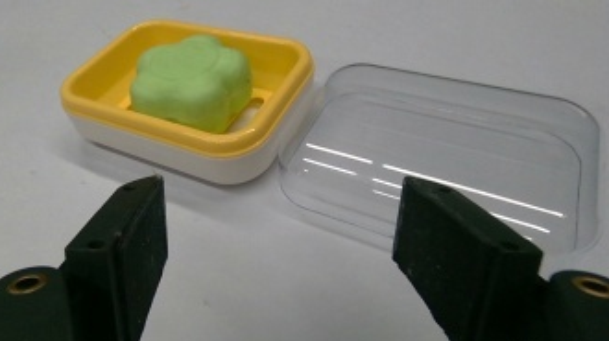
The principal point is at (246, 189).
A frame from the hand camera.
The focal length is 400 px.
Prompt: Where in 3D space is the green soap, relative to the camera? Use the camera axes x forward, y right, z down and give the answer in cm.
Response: (19.6, -2.7, -5.0)

